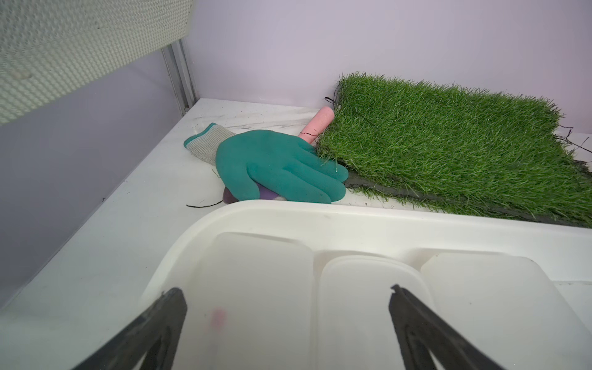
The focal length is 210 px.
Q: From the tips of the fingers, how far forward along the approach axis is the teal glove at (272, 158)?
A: 17.9 centimetres
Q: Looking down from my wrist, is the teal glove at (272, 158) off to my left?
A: Yes
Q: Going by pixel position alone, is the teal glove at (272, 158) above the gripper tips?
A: Yes
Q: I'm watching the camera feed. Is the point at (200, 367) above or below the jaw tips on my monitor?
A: Below
